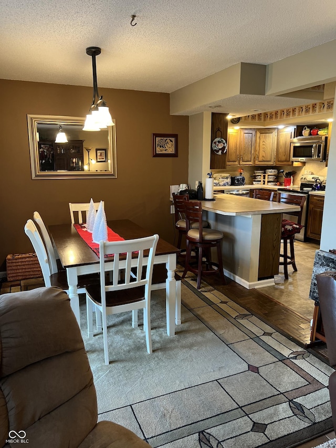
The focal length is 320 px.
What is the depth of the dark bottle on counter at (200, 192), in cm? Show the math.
Endpoints: (200, 181), (200, 200)
True size ≈ 26.9 cm
Size in the image = 200 − 181 = 19 px
Depth = focal length × true size ÷ size in the image = 320 × 26.9 ÷ 19 = 453.1 cm
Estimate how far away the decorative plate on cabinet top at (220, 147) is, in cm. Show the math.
Endpoints: (219, 137), (219, 155)
True size ≈ 26.1 cm
Size in the image = 155 − 137 = 18 px
Depth = focal length × true size ÷ size in the image = 320 × 26.1 ÷ 18 = 464.0 cm
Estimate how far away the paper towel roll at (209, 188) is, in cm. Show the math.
Endpoints: (209, 177), (209, 199)
True size ≈ 30.6 cm
Size in the image = 199 − 177 = 22 px
Depth = focal length × true size ÷ size in the image = 320 × 30.6 ÷ 22 = 445.1 cm
